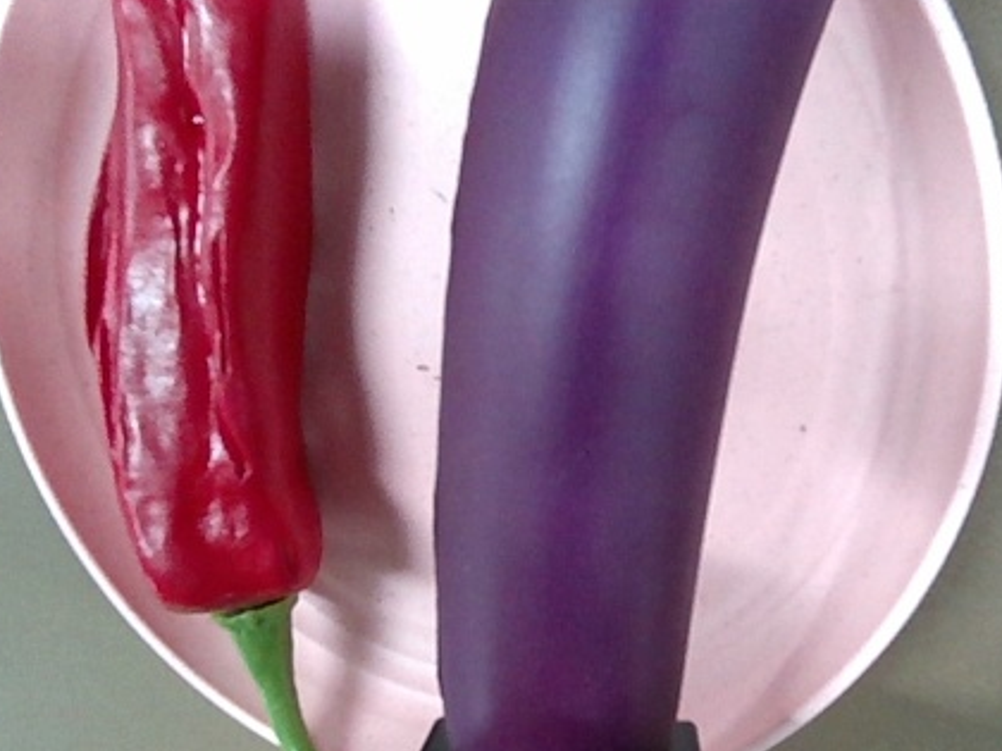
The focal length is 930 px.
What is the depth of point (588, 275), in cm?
9.4
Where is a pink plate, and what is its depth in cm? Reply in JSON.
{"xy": [864, 401], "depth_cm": 16.0}
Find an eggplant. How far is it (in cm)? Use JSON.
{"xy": [657, 3], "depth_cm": 8.5}
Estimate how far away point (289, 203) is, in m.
0.169
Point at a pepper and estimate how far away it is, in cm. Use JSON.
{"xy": [201, 199], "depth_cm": 16.0}
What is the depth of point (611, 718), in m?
0.118
